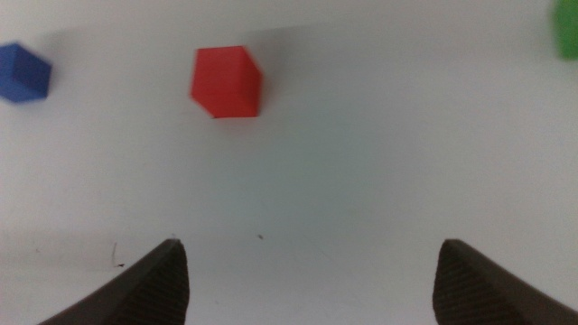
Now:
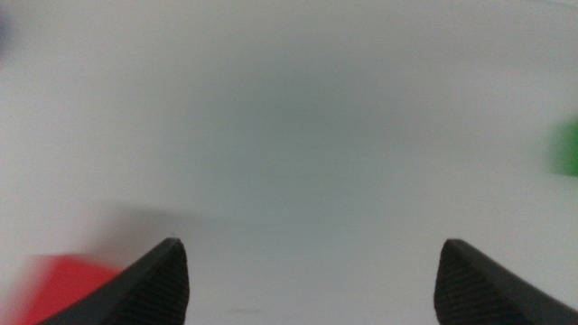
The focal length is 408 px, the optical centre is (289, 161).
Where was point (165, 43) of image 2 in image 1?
[197, 33]
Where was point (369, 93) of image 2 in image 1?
[375, 34]
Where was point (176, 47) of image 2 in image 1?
[205, 34]
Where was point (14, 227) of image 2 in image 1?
[99, 184]
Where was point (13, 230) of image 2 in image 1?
[98, 187]
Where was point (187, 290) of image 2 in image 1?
on the gripper
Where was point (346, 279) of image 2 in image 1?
[359, 204]
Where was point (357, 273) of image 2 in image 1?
[369, 198]
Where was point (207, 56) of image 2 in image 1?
[228, 35]
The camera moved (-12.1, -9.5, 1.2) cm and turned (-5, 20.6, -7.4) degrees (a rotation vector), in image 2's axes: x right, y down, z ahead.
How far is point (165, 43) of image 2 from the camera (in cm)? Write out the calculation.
Same point in image 1: (197, 33)
Lens distortion: small
With the camera's turn undone = (197, 33) rotated by (5, -20.6, 7.4) degrees = (39, -56)
Parallax in x = 39 − 165 = -126 px
Pixels from centre = 39 − 289 = -250 px
Depth = (focal length × move right − pixels from centre × move ahead) / parallax = (408 × (-12.1) − (-250) × 1.2) / (-126) = (-4936.8 − (-300)) / (-126) = -4636.8 / (-126) = 36.8 cm
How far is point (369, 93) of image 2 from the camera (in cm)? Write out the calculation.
Same point in image 1: (375, 34)
Lens distortion: small
With the camera's turn undone = (375, 34) rotated by (5, -20.6, 7.4) degrees = (246, -1)
Parallax in x = 246 − 369 = -123 px
Pixels from centre = 246 − 289 = -43 px
Depth = (focal length × move right − pixels from centre × move ahead) / parallax = (408 × (-12.1) − (-43) × 1.2) / (-123) = (-4936.8 − (-51.6)) / (-123) = -4885.2 / (-123) = 39.7 cm
